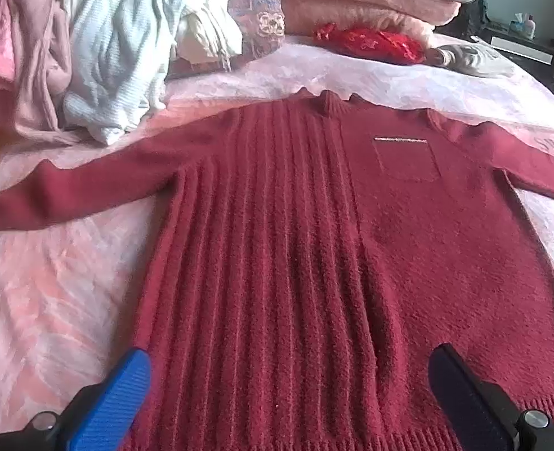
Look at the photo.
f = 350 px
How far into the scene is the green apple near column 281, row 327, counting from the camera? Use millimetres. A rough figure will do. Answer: not in view
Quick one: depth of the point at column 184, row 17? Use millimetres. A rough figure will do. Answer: 552
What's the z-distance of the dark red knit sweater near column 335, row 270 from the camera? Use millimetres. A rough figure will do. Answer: 338
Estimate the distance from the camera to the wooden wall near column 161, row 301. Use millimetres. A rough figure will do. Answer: not in this picture
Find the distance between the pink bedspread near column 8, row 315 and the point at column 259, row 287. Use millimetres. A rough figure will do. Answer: 313
